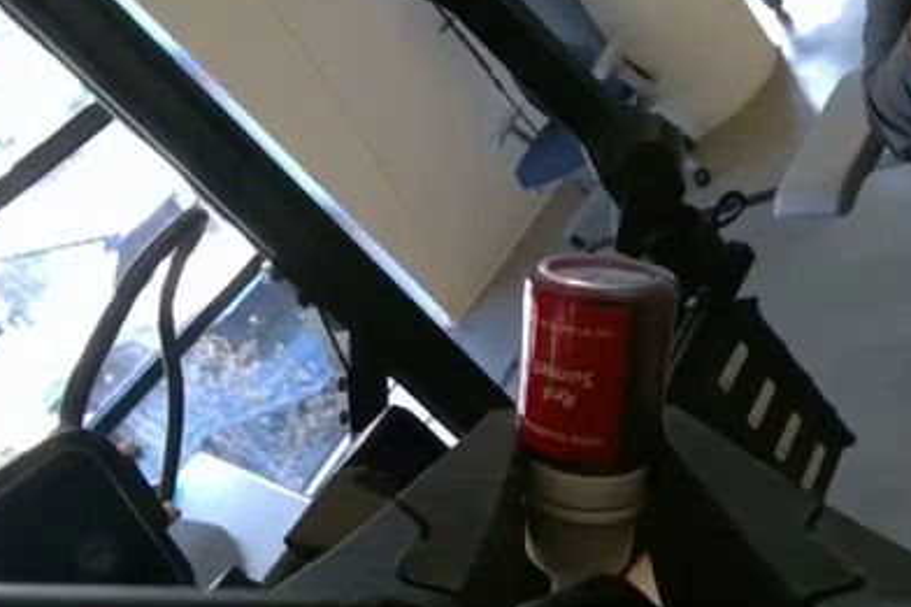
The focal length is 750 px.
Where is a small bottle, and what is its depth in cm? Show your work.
Location: (598, 298)
Edge pixels: (519, 417), (661, 427)
Size in the image = √((661 - 519)² + (427 - 417)²) = 142 px
Physical size ≈ 1.8 cm
Distance from the camera = focal length · physical size / size in the image = 750 · 1.8 / 142 = 9.5 cm
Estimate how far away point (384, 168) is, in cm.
292.9
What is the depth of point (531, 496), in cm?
9.8
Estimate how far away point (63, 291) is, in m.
2.624
